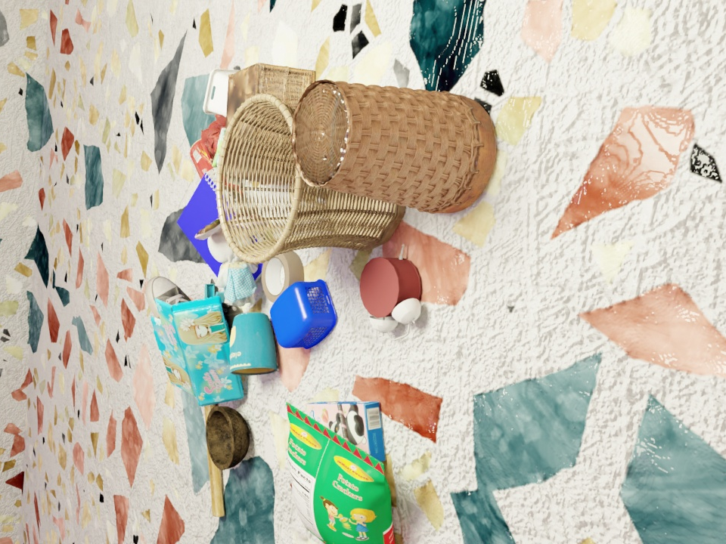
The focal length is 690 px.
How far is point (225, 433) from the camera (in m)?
1.32
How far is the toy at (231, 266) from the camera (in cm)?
125.3
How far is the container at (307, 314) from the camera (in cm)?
113.7
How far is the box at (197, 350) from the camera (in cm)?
131.5
